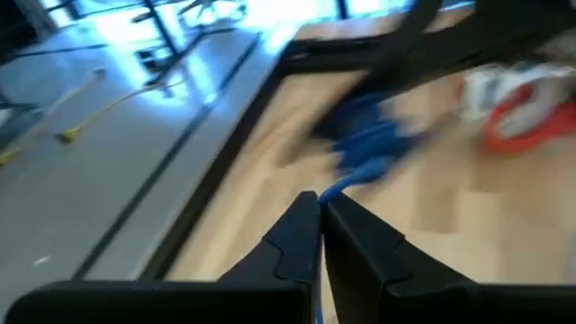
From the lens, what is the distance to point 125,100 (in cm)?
266.6

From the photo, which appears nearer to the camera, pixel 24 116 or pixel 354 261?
pixel 354 261

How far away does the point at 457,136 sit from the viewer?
431 millimetres

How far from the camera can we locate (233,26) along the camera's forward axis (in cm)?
308.1

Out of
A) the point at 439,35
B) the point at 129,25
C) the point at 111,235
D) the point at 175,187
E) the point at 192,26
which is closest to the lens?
the point at 439,35

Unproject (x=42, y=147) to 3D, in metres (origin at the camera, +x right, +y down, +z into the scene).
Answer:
(-1.647, -0.094, 2.480)

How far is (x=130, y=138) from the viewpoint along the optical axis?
225.7 cm

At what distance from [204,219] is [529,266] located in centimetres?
32.6

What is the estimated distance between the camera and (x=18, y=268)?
1699 millimetres

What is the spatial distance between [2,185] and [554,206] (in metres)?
2.781

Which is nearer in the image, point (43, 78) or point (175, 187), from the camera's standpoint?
point (175, 187)

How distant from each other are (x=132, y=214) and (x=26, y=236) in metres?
0.600

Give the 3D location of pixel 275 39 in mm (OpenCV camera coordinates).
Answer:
(-91, -892, 2714)

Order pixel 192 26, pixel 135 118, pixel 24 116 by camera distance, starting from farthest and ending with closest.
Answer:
pixel 192 26, pixel 24 116, pixel 135 118

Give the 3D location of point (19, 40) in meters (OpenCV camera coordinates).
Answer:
(-2.735, -1.237, 3.707)

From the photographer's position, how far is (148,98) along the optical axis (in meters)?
2.574

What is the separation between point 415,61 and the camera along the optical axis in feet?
0.525

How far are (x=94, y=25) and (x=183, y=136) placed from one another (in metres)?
2.717

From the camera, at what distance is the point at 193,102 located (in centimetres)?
237.2

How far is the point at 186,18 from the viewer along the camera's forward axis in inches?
125.90

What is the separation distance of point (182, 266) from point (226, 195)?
9.9 centimetres

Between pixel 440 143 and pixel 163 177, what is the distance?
168.3 cm

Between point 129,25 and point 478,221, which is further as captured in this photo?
point 129,25
